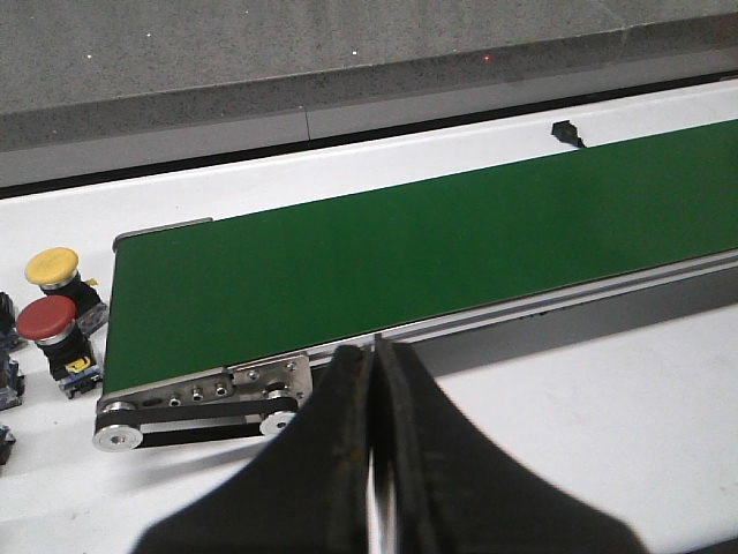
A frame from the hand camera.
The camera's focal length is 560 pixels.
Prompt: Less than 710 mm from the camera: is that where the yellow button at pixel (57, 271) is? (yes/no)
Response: Yes

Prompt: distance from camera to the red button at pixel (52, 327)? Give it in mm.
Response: I'd estimate 388 mm.

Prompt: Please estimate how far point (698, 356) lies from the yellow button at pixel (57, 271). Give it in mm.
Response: I'd say 490 mm.

